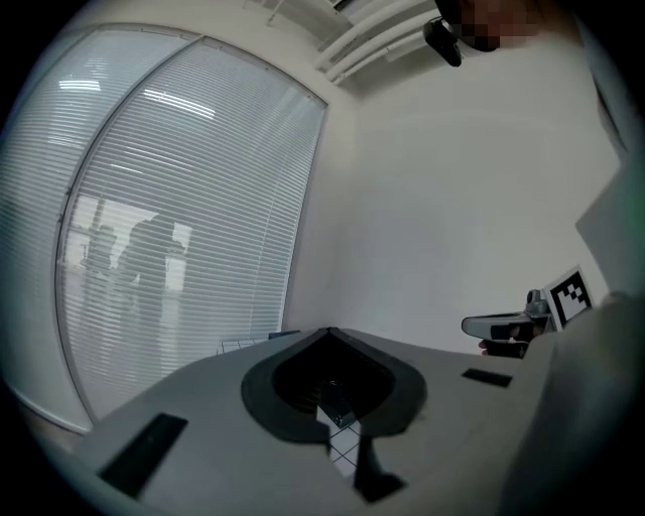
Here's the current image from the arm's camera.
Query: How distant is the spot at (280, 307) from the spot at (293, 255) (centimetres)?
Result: 26.7 cm
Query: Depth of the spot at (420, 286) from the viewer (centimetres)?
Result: 54.5 cm
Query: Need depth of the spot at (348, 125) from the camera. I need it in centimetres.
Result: 99.5 cm
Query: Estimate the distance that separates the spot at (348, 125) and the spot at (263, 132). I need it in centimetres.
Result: 76.9 cm
